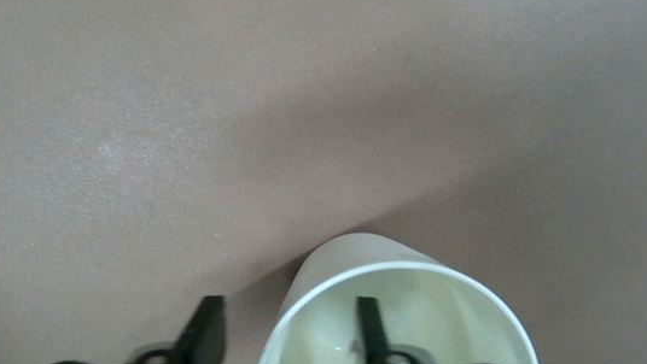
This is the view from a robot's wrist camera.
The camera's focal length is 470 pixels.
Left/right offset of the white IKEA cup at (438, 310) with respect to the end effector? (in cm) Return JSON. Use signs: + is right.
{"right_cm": 5.9}
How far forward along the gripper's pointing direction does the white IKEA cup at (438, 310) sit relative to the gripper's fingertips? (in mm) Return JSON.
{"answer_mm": 22}
